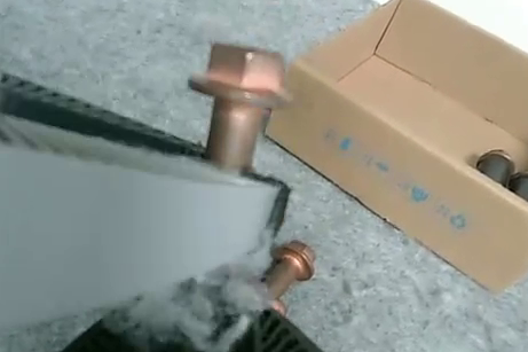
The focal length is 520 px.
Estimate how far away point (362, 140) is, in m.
0.257
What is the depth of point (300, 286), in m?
0.236
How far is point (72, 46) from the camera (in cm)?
31.9
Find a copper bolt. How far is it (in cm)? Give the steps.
Pixel: (245, 77)
Edges: (191, 79), (264, 118)
Apparent span = √((264 - 191)² + (118 - 79)²) = 83 px
Real span ≈ 1.5 cm
Depth = focal length × real span / apparent span = 520 × 1.5 / 83 = 9.4 cm
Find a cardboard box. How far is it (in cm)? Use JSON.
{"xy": [410, 93], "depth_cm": 36.1}
